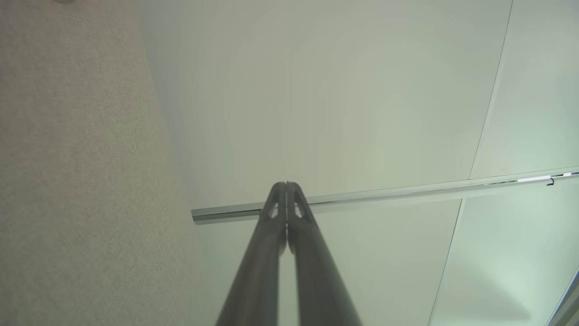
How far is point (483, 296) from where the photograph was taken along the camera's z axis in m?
1.082

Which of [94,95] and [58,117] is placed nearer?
[58,117]

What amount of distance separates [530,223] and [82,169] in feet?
4.780

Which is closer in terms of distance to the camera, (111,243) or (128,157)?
(111,243)

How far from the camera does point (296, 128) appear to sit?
26.69 inches

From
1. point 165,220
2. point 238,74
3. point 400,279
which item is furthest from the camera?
point 400,279

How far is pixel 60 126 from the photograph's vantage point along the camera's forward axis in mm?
168

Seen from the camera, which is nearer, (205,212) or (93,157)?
(93,157)

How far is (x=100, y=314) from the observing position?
0.601 ft

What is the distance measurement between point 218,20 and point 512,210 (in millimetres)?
1273

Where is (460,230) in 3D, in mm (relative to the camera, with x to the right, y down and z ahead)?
(705, 239, 898)

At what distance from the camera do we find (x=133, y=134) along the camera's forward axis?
0.880ft

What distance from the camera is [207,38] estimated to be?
56.0cm

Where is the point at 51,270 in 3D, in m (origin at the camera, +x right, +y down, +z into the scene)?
(-0.169, 0.070, 0.148)

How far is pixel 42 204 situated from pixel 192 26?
559 millimetres

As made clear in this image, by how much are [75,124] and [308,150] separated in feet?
1.907

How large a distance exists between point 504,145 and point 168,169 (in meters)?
1.043

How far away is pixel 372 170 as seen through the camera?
2.494 ft

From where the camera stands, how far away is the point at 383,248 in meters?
0.903

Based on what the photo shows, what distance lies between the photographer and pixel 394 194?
0.808 meters

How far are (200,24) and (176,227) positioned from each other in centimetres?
49.8

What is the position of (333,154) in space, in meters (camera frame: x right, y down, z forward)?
(0.143, -0.057, 0.724)

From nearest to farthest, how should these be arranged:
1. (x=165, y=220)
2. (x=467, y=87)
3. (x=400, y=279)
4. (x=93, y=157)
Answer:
(x=93, y=157), (x=165, y=220), (x=467, y=87), (x=400, y=279)
